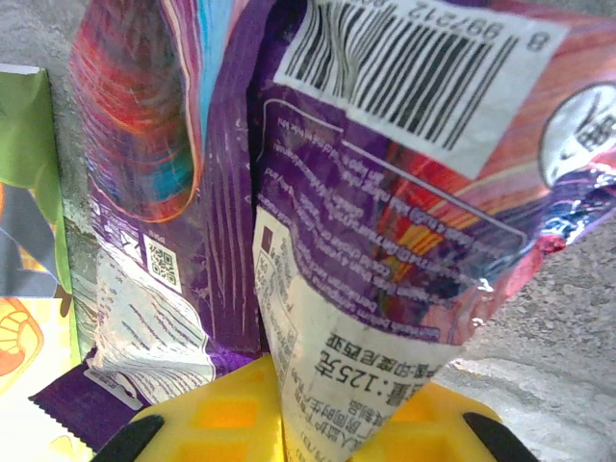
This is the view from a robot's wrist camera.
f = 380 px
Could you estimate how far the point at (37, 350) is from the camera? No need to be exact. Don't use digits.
one hundred fifty millimetres
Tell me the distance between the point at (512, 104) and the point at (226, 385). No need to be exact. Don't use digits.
sixty-eight millimetres
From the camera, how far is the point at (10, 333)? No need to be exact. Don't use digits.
one hundred thirty-seven millimetres
